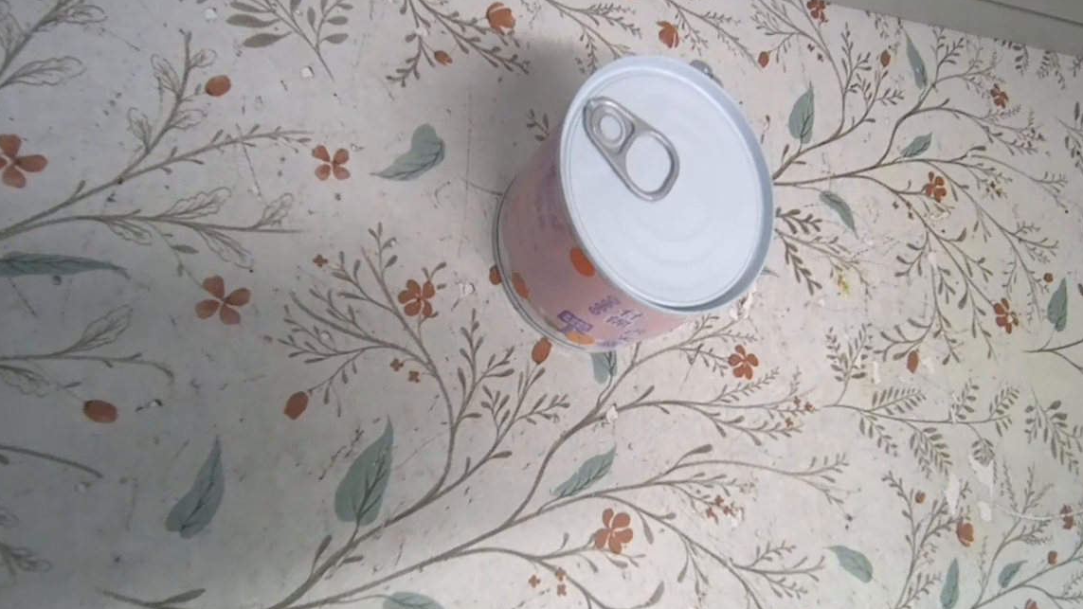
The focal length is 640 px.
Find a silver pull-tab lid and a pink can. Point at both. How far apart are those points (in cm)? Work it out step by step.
Silver pull-tab lid: pixel (613, 125), depth ≈ 18.6 cm
Pink can: pixel (639, 208), depth ≈ 18.6 cm
Difference across the image ≈ 2.4 cm
Depth difference = 18.6 − 18.6 = 0.0 cm
Distance = √(difference across the image² + depth difference²) = √(2.4² + 0.0²) = 2.4 cm
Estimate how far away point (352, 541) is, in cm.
19.7
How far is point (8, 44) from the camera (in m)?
0.179
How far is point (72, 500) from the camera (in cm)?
17.0
